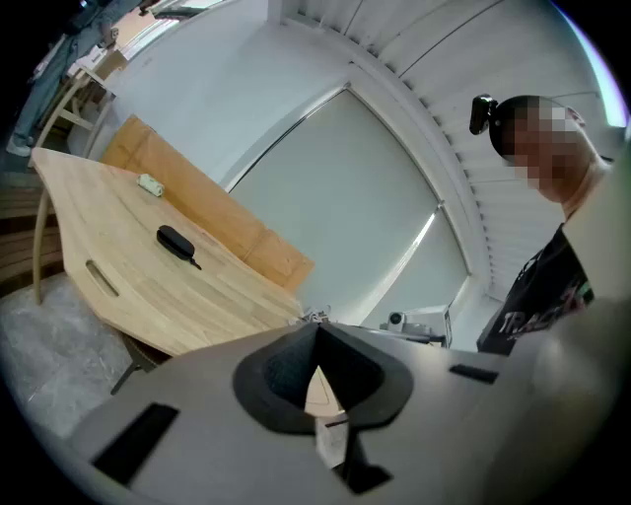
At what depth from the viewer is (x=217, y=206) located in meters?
0.767

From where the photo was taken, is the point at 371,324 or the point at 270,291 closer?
the point at 270,291

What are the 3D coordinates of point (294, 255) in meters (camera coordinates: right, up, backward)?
(-0.141, -0.032, -0.944)

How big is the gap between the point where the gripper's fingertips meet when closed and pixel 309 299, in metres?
1.249

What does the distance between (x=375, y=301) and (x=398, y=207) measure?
3.278 ft

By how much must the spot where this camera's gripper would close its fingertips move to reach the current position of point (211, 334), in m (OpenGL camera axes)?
(-0.258, -0.147, -0.173)

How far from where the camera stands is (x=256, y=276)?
0.805 meters

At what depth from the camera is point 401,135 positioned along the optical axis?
1182 millimetres

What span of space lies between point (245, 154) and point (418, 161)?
1708mm

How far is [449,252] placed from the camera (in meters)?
1.659

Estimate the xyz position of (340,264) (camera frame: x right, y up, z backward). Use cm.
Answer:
(21.8, -12.4, -130.5)

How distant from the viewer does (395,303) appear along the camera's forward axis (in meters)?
1.540

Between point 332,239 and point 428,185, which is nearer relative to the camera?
point 332,239

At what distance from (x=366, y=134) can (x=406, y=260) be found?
1355mm

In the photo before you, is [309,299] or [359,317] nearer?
[309,299]

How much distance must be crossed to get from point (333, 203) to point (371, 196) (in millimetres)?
374

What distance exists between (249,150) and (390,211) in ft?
4.262

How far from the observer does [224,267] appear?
1.988 feet

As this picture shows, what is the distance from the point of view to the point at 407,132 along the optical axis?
1.125 m

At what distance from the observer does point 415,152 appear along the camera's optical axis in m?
1.244

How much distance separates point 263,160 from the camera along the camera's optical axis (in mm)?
1008

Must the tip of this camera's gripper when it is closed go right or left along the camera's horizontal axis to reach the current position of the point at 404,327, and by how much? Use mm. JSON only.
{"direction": "right", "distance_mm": 115}

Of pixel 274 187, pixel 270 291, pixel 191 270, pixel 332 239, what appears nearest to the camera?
pixel 191 270

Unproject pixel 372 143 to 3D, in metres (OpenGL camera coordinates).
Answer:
(0.528, 1.018, -1.171)

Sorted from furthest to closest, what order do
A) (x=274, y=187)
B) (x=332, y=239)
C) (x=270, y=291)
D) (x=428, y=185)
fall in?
(x=428, y=185), (x=332, y=239), (x=274, y=187), (x=270, y=291)

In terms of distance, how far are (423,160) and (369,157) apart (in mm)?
699

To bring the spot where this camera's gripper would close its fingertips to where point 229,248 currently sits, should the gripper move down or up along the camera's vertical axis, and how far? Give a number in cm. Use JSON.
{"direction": "up", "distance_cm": 7.1}
